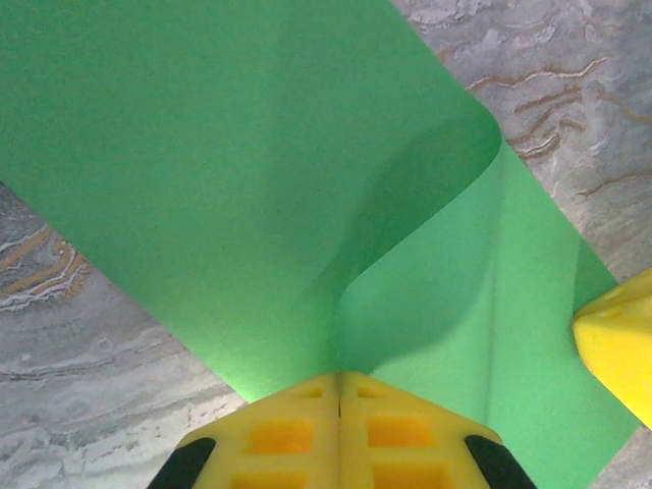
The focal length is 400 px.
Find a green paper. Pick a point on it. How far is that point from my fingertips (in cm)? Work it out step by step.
Where the fingertips would meet: at (336, 395), depth ≈ 9.3 cm
Green paper: at (275, 168), depth ≈ 10.0 cm
Forward = object depth − fingertip depth = 10.0 − 9.3 = 0.7 cm
Right of the fingertips ≈ -1.5 cm
Down from the fingertips ≈ -5.4 cm
Distance = √(forward² + right² + down²) = √(0.7² + (-1.5)² + (-5.4)²) = 5.6 cm
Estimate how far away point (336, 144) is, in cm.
10.3
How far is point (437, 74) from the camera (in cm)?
10.7
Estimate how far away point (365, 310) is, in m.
0.105
